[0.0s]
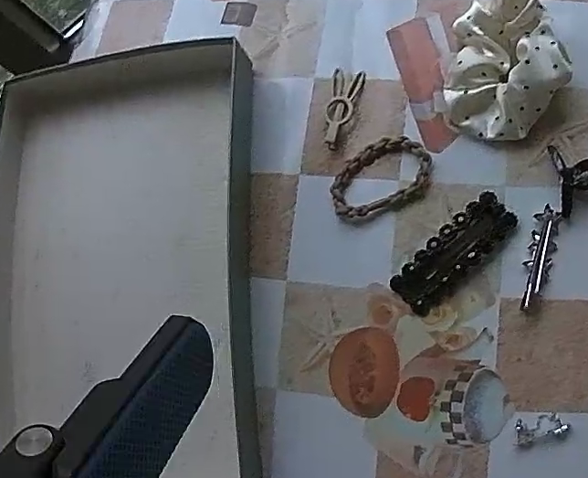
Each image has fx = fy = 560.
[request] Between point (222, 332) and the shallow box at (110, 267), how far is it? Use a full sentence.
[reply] From the shallow box at (110, 267) to point (222, 332) it is 9.5 cm.
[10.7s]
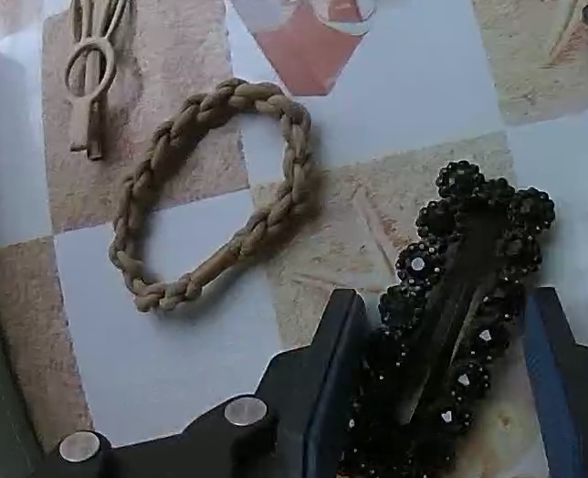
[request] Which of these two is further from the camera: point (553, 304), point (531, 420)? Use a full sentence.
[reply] When point (553, 304) and point (531, 420) are compared by camera distance, the farther is point (531, 420).
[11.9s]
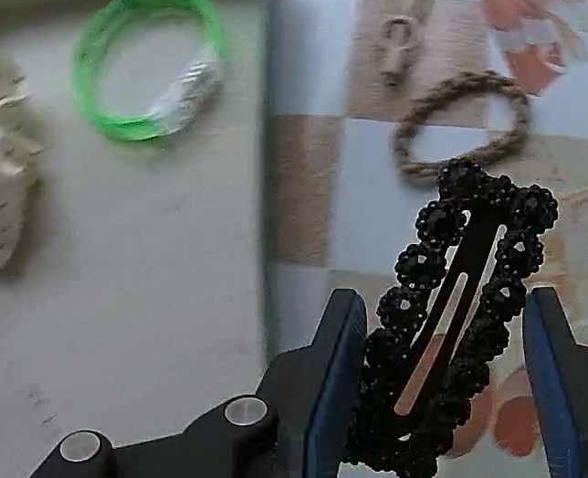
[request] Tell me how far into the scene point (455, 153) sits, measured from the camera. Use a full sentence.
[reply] Point (455, 153) sits 23.4 cm from the camera.
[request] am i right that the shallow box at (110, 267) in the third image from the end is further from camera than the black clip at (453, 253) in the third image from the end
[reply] yep
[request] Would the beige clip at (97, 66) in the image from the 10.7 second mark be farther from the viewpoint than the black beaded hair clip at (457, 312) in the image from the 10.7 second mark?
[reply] yep
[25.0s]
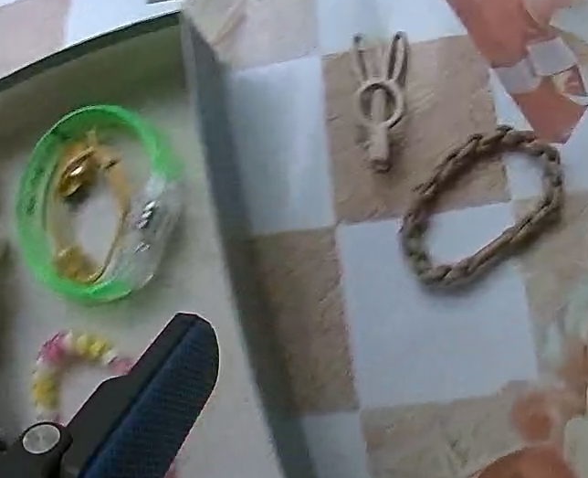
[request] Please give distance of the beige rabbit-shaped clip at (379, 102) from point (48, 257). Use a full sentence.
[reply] The distance from the beige rabbit-shaped clip at (379, 102) to point (48, 257) is 14.8 cm.
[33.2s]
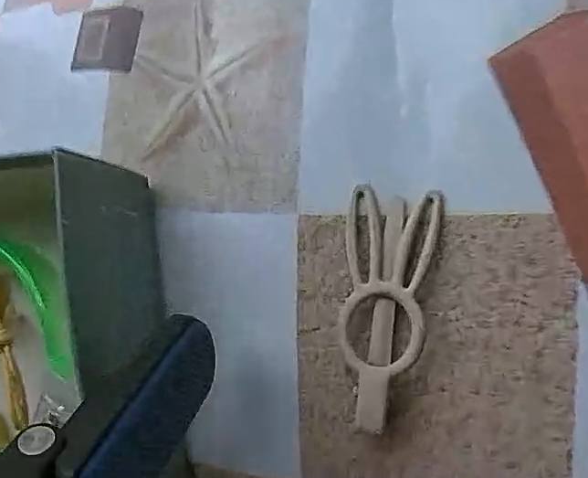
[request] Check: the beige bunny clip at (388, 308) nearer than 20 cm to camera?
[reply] yep
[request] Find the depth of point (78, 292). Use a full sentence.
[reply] The estimated depth of point (78, 292) from the camera is 11.5 cm.
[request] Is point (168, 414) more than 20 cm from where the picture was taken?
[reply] nope
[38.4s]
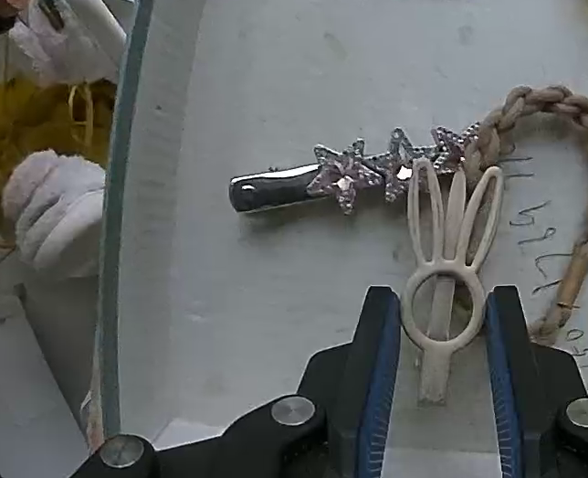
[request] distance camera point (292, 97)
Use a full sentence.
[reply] The image puts point (292, 97) at a depth of 13.9 cm.
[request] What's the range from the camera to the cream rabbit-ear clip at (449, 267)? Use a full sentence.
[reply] From the lens, the cream rabbit-ear clip at (449, 267) is about 12.6 cm away.
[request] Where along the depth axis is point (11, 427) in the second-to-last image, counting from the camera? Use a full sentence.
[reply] The camera's distance to point (11, 427) in the second-to-last image comes out to 16.3 cm.
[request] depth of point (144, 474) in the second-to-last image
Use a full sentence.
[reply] Point (144, 474) in the second-to-last image lies at roughly 9.0 cm from the camera.
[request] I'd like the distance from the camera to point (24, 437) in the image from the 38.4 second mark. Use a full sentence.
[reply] Point (24, 437) in the image from the 38.4 second mark is at a depth of 65.0 cm.
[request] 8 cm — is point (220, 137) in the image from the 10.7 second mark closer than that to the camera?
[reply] nope
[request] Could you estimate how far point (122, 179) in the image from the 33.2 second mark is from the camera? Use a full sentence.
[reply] Point (122, 179) in the image from the 33.2 second mark appears at a camera distance of 13.6 cm.
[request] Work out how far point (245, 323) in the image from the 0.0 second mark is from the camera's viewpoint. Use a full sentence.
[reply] The distance between the lens and point (245, 323) in the image from the 0.0 second mark is 33.7 cm.
